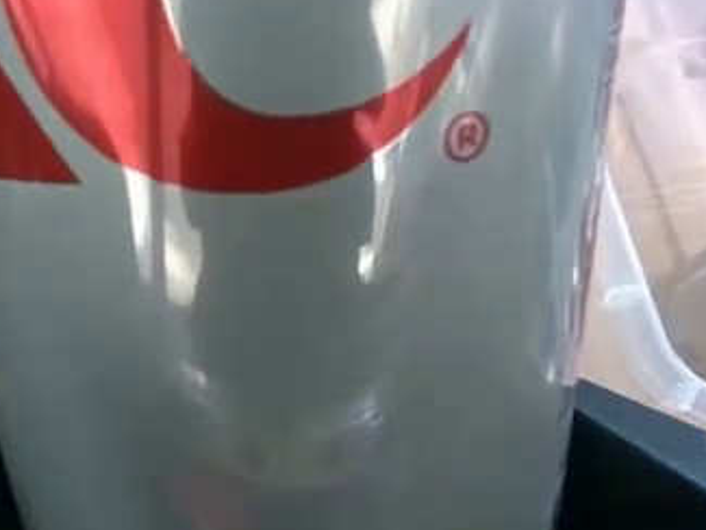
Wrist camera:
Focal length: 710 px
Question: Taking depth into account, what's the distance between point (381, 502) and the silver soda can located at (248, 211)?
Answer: roughly 0.031 meters

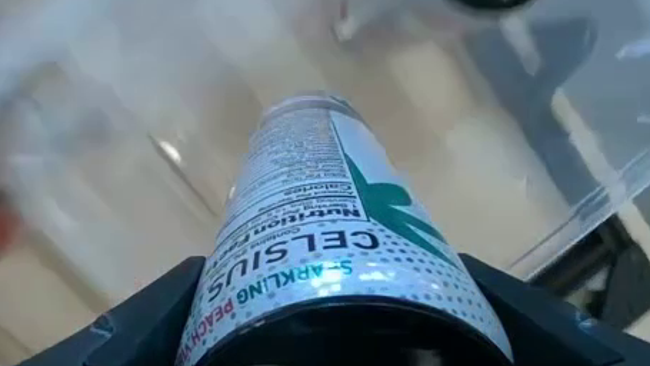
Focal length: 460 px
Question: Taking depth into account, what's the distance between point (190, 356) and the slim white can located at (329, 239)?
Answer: roughly 0.028 meters

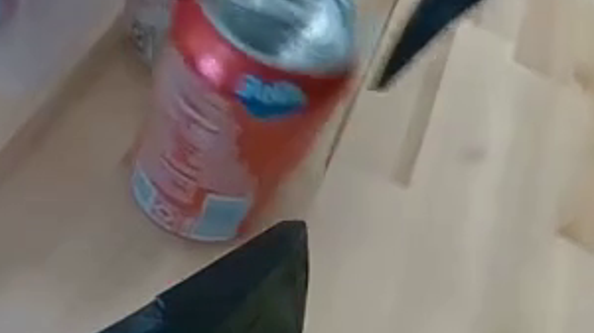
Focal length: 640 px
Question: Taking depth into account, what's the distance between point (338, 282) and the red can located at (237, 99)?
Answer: roughly 0.121 meters

